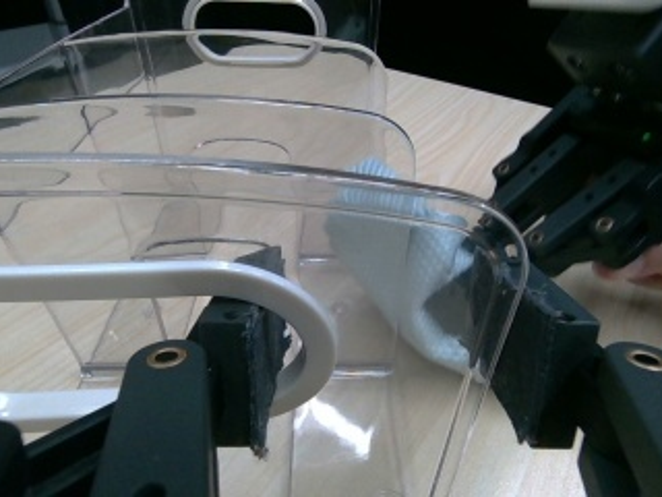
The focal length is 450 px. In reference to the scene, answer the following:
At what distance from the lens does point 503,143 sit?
0.41 meters

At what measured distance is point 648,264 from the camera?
16.8cm

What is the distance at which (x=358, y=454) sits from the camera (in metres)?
0.18

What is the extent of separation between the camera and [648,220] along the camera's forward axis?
150 mm

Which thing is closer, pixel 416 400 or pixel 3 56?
pixel 416 400

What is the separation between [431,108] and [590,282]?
26.7 centimetres

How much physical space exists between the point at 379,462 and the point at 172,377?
0.14 m

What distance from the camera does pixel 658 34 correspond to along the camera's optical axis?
0.13 meters

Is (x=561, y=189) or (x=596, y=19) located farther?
(x=561, y=189)

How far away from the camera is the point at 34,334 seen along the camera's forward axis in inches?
9.12

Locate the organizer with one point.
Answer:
(207, 187)

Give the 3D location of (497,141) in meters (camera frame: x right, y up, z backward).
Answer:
(0.154, 0.099, -0.412)

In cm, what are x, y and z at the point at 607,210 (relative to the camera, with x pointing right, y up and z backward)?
(9.7, 1.3, -15.5)

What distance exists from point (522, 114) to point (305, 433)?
0.40 meters

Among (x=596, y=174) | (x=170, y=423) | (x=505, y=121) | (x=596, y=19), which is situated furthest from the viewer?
(x=505, y=121)

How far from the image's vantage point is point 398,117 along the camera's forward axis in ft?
1.48

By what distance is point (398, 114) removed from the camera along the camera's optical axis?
0.46 m

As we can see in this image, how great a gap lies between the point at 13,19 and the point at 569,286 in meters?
2.24
